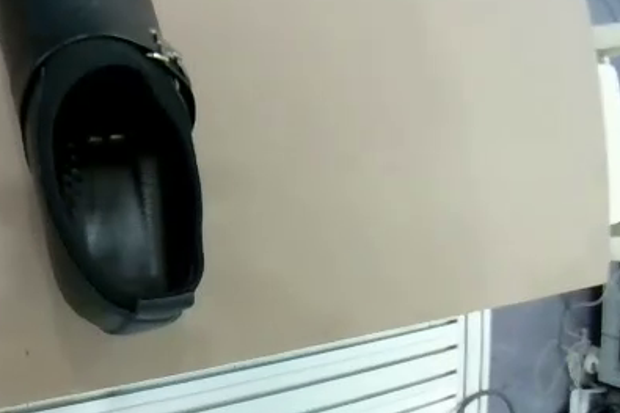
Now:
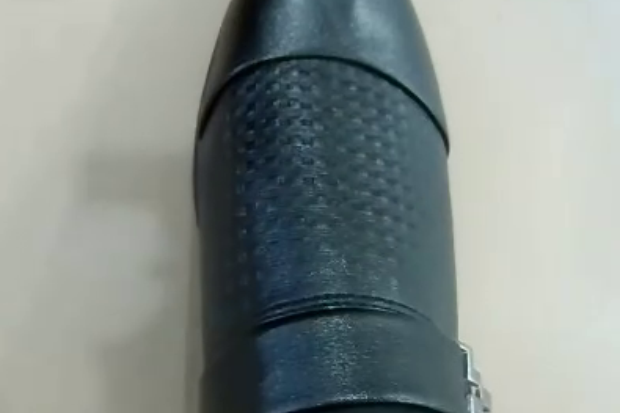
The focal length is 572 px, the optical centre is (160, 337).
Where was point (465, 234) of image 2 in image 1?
[170, 18]
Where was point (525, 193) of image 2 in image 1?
out of view
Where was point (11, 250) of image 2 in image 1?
out of view
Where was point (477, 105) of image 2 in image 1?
out of view
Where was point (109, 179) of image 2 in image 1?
out of view
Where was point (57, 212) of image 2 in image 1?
out of view
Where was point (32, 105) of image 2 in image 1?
out of view
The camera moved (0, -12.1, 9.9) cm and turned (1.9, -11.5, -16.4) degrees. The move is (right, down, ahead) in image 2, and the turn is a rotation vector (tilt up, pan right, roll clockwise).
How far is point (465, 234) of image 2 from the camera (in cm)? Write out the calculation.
Same point in image 1: (170, 18)
Lens distortion: too large to triangulate
Depth by eye ≈ 19.7 cm
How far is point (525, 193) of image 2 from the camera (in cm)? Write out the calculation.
Same point in image 1: out of view, so can't triangulate
Depth by eye ≈ 19.4 cm
